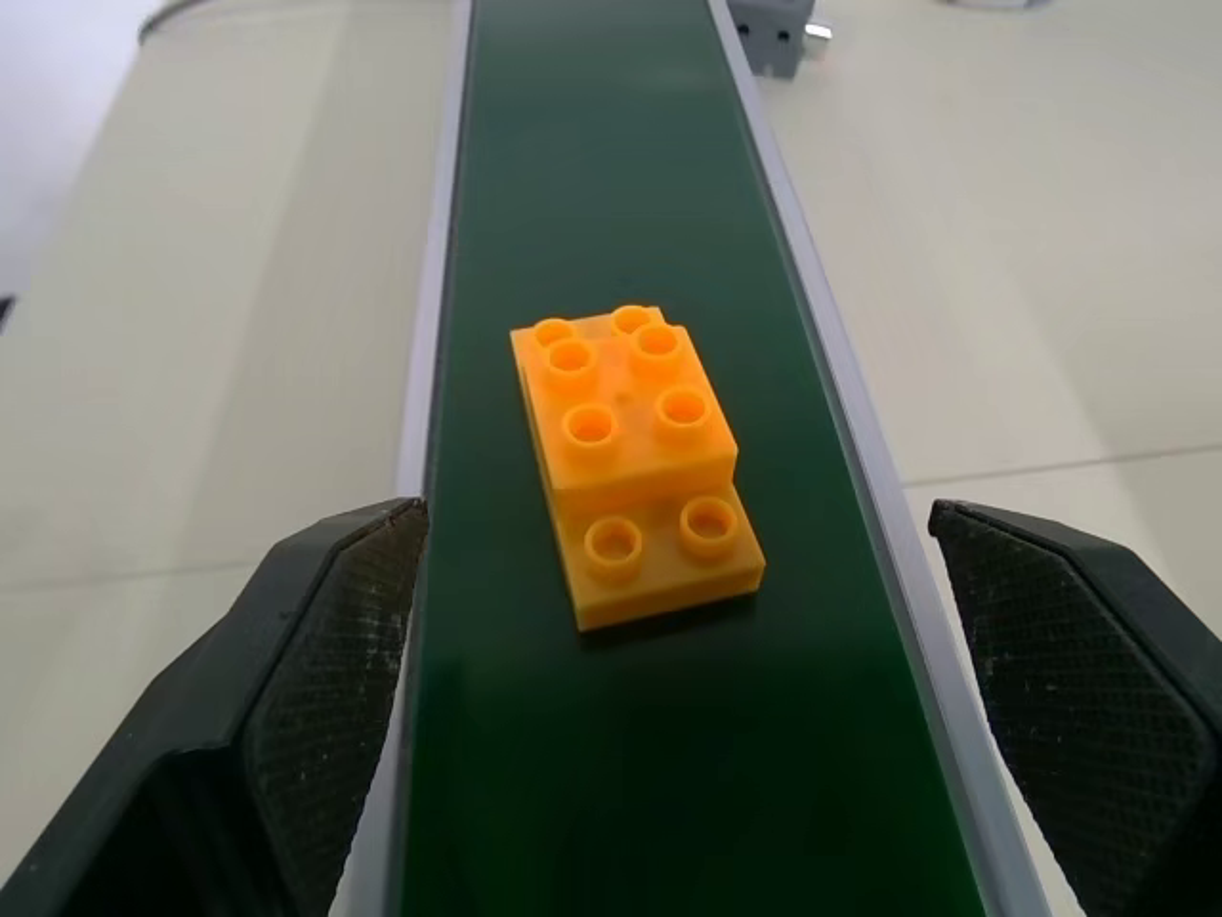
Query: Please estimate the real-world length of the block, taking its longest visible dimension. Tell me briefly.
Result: Around 52 millimetres, longest side.
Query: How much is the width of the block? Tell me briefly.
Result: Maybe 29 millimetres.
